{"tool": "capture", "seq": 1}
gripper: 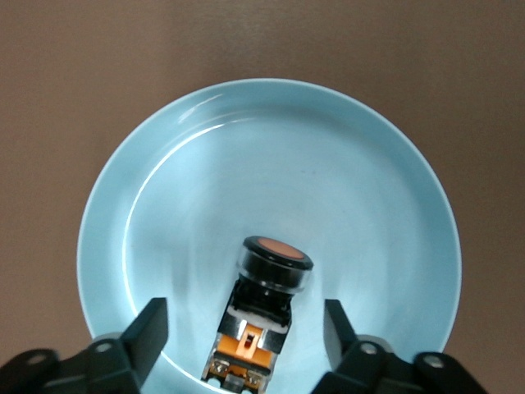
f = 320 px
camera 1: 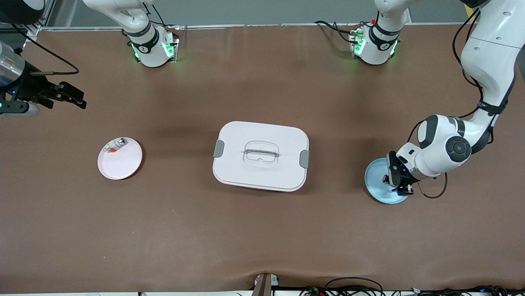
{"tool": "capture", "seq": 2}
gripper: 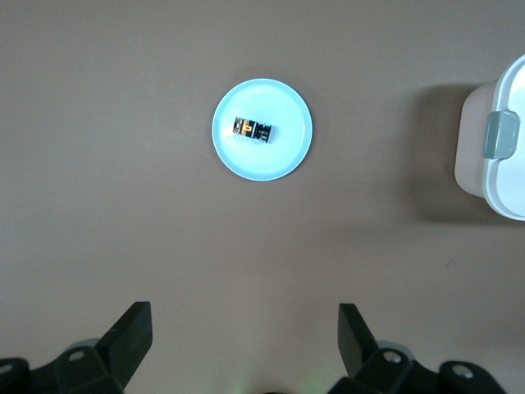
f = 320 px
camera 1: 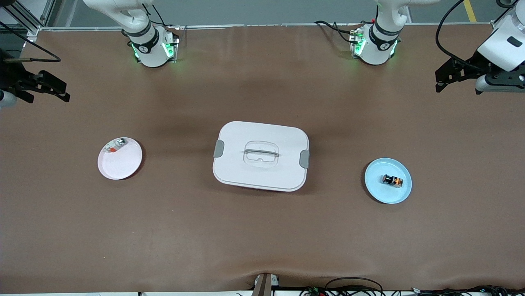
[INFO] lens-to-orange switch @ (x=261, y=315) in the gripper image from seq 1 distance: 0.14 metres.
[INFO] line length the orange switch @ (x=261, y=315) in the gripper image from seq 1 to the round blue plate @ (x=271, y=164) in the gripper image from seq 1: 0.07 metres.
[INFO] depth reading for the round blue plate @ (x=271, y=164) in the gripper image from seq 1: 0.16 metres.
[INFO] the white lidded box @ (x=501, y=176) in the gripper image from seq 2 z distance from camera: 0.44 metres.
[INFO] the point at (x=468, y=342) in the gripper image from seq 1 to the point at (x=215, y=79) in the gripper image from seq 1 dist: 0.19 metres.
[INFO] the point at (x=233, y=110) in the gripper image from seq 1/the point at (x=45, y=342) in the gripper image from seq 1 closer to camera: The point at (x=233, y=110) in the gripper image from seq 1.
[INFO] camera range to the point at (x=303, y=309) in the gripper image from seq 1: 0.17 metres.
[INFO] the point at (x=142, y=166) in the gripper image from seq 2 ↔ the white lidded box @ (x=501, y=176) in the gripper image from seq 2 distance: 0.60 metres.
